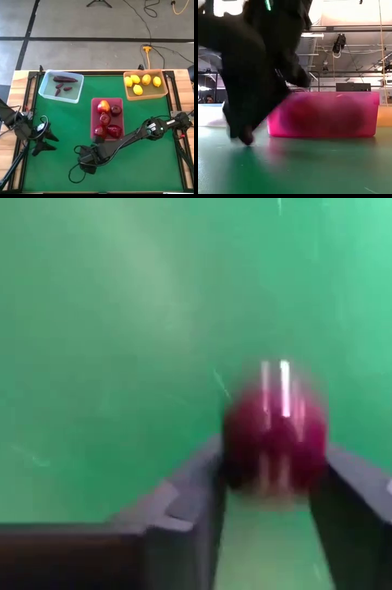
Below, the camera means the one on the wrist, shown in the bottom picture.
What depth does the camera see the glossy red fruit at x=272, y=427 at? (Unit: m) 0.083 meters
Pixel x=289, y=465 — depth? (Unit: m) 0.082 meters
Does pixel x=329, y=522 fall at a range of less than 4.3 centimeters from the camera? no
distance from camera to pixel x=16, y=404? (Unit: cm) 11.5 centimeters
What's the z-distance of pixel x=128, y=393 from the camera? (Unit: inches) 4.4 inches
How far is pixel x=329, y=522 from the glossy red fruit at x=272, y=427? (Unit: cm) 2.7 centimeters
